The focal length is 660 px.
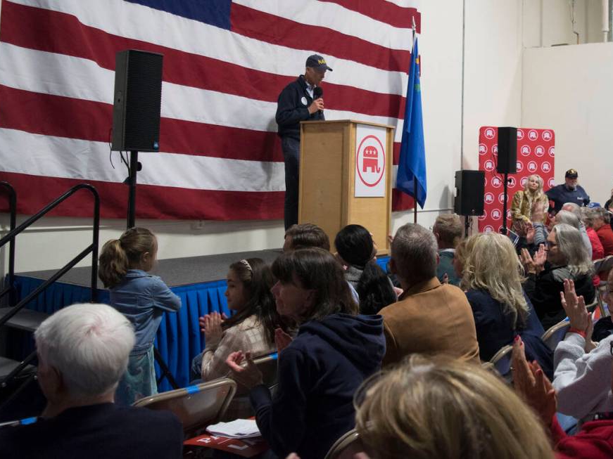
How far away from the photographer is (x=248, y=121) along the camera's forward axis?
5.83 meters

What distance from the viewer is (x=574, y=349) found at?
87.0 inches

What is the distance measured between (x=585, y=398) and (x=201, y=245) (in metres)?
4.06

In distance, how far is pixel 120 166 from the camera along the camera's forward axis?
4.81 meters

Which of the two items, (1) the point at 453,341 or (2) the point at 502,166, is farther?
(2) the point at 502,166

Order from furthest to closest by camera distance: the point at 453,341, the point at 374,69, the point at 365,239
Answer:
1. the point at 374,69
2. the point at 365,239
3. the point at 453,341

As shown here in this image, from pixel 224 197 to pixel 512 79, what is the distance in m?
7.18

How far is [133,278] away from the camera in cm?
321

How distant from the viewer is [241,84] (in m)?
5.76

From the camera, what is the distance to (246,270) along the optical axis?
2620mm

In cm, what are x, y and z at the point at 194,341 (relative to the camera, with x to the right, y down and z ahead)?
(-69, 69, 409)

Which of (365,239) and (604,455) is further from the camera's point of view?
(365,239)

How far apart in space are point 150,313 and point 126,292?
16cm

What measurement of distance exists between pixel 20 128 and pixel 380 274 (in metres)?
2.58

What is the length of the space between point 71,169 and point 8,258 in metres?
0.72

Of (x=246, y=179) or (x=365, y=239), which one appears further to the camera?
(x=246, y=179)

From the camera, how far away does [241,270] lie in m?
2.62

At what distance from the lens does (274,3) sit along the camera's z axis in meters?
6.06

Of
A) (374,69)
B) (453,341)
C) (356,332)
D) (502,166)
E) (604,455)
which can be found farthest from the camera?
(502,166)

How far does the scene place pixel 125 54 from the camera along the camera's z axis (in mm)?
4056

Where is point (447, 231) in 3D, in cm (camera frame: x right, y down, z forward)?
(89, 1, 417)

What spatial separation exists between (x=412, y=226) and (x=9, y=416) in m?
2.34

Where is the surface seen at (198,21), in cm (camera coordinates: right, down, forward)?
(-87, -168, 538)
